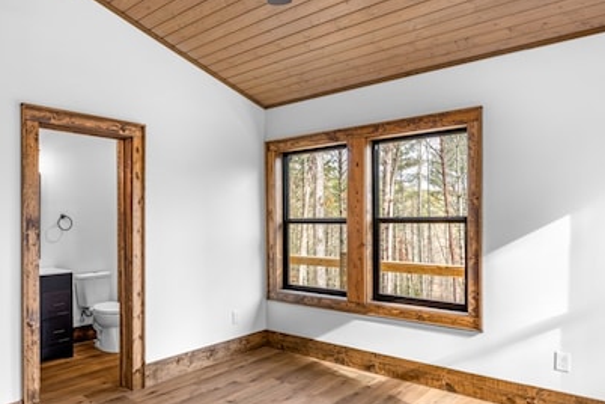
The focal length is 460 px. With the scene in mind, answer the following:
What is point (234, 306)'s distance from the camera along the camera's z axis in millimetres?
4586

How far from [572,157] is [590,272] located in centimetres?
79

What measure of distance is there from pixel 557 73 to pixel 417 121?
1.02 metres

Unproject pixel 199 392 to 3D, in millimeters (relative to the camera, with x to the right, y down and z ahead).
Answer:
(-845, 1552, 3583)

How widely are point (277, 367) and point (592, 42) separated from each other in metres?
3.54

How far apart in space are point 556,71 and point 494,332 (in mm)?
1943

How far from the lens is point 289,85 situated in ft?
14.9

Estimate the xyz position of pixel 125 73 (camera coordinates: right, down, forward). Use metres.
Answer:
(-1.45, -1.05, 3.69)

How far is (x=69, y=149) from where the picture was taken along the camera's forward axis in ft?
17.5

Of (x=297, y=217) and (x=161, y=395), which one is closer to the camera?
(x=161, y=395)

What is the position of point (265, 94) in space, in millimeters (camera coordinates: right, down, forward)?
(-399, -1102, 4791)

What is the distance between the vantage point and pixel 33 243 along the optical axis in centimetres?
301

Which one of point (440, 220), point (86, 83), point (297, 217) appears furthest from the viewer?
point (297, 217)

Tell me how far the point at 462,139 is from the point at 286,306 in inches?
93.5

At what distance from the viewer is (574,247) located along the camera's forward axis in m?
3.33

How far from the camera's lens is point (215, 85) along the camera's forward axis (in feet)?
14.8

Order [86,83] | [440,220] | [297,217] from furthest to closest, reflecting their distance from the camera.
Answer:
[297,217]
[440,220]
[86,83]

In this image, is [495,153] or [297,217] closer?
[495,153]

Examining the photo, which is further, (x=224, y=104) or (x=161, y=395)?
(x=224, y=104)

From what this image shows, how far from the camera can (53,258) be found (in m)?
5.16

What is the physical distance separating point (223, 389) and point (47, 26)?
306cm

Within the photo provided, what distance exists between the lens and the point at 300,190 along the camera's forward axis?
509 centimetres

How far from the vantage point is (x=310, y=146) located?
15.7 feet
